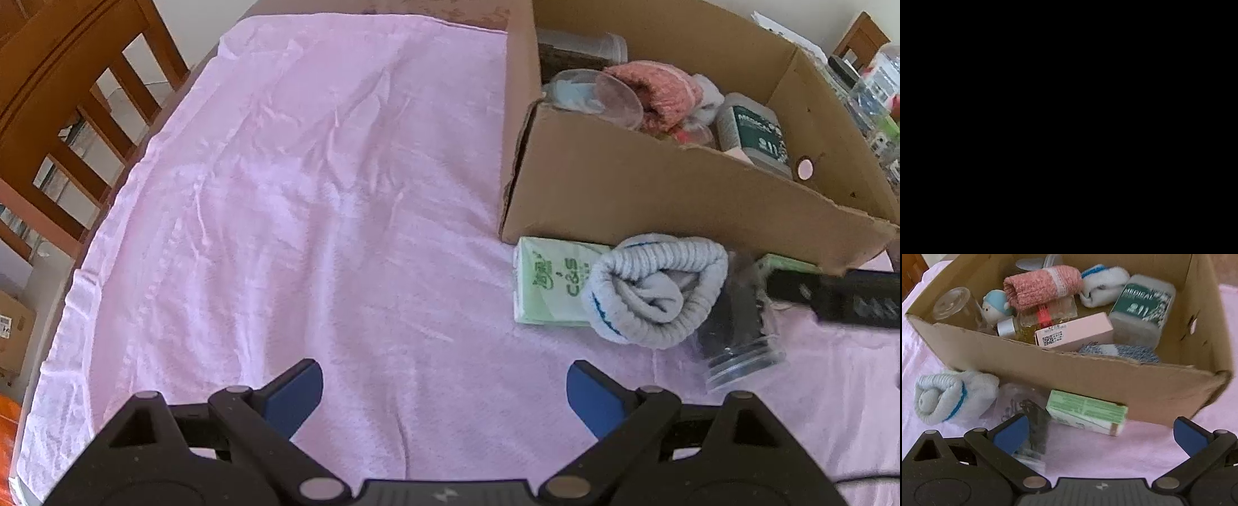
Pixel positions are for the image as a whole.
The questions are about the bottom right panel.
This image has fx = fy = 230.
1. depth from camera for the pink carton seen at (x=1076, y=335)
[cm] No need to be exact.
It's 22cm away.
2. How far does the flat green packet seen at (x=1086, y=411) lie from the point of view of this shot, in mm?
That's 173mm.
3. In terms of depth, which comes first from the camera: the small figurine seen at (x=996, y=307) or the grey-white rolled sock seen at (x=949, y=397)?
The grey-white rolled sock is closest.
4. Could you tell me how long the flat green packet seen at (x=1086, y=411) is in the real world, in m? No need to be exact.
I make the flat green packet seen at (x=1086, y=411) about 0.06m.
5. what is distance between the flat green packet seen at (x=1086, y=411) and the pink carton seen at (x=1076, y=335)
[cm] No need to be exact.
8cm
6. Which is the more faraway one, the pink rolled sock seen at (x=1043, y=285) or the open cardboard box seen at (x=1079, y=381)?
Looks like the pink rolled sock.
